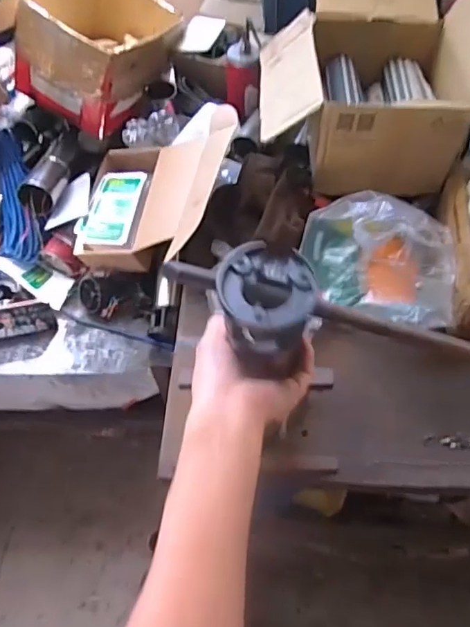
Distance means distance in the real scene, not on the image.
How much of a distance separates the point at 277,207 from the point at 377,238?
20.1 centimetres

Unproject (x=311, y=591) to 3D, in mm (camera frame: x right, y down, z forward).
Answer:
(201, 717, 1329)

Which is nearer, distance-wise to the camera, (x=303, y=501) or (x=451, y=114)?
(x=451, y=114)

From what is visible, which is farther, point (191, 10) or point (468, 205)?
point (191, 10)

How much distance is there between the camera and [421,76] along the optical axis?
1043 mm

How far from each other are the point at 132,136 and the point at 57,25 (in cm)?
24.2

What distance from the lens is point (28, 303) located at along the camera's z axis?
1.083 meters

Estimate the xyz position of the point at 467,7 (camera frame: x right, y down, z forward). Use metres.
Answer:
(0.435, -0.570, 0.948)

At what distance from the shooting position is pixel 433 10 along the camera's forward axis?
103.7 cm

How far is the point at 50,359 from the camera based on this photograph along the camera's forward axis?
1070mm

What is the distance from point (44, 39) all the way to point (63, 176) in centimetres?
26.9

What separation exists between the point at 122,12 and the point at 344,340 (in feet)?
3.479

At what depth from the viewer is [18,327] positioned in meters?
1.081

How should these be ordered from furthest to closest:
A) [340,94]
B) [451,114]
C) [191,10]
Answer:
[191,10]
[340,94]
[451,114]

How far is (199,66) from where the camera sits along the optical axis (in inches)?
48.32

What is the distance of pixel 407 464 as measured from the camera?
84.0 centimetres

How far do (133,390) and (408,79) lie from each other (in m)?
0.987

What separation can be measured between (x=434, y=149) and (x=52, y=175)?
793mm

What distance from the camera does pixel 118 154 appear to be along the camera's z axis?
3.777 ft

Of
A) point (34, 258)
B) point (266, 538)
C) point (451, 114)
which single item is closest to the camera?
point (451, 114)

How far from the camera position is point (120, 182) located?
1.127 metres

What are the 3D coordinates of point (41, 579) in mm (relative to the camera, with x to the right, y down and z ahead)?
(-518, 718, 1437)

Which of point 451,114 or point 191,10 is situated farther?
point 191,10
